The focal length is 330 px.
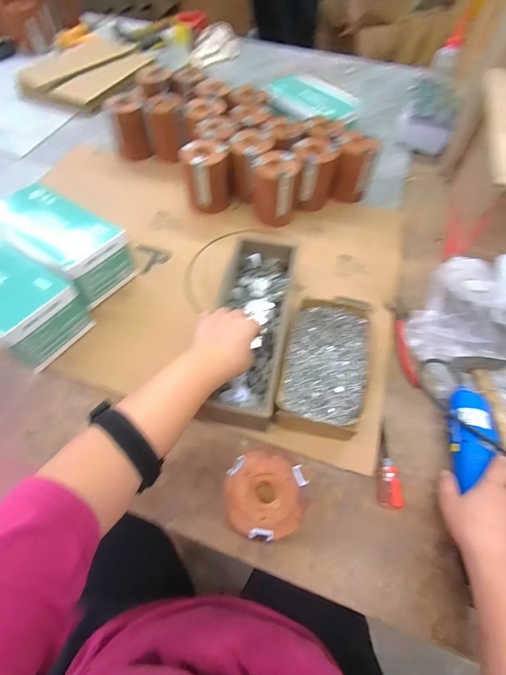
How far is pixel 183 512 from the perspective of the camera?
38.1cm

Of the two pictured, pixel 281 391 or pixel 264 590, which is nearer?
pixel 281 391

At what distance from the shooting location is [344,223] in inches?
24.79

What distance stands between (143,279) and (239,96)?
1.461 feet

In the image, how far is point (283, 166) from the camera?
558 mm

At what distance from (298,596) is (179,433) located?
0.333 meters

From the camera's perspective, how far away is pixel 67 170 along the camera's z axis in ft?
2.289

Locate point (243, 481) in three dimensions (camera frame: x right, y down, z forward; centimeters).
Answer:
(-0.9, 13.5, 31.0)

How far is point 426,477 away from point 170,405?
318mm

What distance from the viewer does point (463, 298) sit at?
0.447 m

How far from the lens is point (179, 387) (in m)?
0.306

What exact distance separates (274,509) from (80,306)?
363mm

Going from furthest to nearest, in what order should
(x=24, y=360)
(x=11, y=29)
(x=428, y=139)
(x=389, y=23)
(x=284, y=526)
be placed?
(x=389, y=23)
(x=11, y=29)
(x=428, y=139)
(x=24, y=360)
(x=284, y=526)

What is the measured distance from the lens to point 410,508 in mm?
381

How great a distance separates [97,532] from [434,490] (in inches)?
14.04

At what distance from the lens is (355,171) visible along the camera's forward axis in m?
0.613

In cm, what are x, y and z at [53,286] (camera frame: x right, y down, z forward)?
(-24.9, -6.4, 41.4)

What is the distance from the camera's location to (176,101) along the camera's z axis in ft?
2.162

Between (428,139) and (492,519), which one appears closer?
(492,519)

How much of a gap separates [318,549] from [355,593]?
0.052 metres

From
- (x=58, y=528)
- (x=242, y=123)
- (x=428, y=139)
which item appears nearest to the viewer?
(x=58, y=528)

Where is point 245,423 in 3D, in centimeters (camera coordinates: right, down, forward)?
(-0.8, 10.2, 39.3)

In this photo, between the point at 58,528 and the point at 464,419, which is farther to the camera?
the point at 464,419
